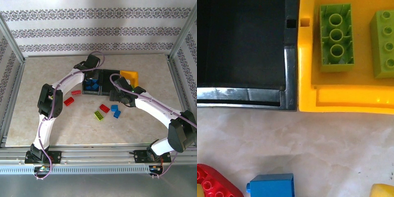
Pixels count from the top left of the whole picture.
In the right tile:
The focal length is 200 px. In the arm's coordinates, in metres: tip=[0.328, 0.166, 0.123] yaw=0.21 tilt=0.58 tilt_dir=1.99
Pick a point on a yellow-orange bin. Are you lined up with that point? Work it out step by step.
Yellow-orange bin: pixel (365, 97)
Going straight down, the gripper lands at: (300, 166)
Gap right in the image ≈ 0.058 m
Gap up in the image ≈ 0.063 m
Image right, in the arm's axes = (cos(yaw), sin(yaw)) = (cos(0.21), sin(0.21)) = (0.978, 0.208)
Image up, in the arm's axes = (-sin(yaw), cos(yaw)) = (-0.208, 0.978)
Move = gap right * image right + gap up * image up = 0.058 * (0.978, 0.208) + 0.063 * (-0.208, 0.978) = (0.044, 0.074) m
New position = tip + move = (0.328, 0.166) + (0.044, 0.074) = (0.372, 0.240) m
Distance to move = sqrt(0.044^2 + 0.074^2) = 0.086 m
Lined up (within 0.02 m)? 0.086 >= 0.02, so no
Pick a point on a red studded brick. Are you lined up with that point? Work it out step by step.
Red studded brick: pixel (219, 195)
Going straight down, the gripper lands at: (300, 166)
Gap right in the image ≈ -0.079 m
Gap up in the image ≈ -0.027 m
Image right, in the arm's axes = (cos(yaw), sin(yaw)) = (cos(0.21), sin(0.21)) = (0.978, 0.208)
Image up, in the arm's axes = (-sin(yaw), cos(yaw)) = (-0.208, 0.978)
Move = gap right * image right + gap up * image up = -0.079 * (0.978, 0.208) + (-0.027) * (-0.208, 0.978) = (-0.072, -0.043) m
New position = tip + move = (0.328, 0.166) + (-0.072, -0.043) = (0.256, 0.123) m
Distance to move = sqrt((-0.072)^2 + (-0.043)^2) = 0.084 m
Lined up (within 0.02 m)? 0.084 >= 0.02, so no
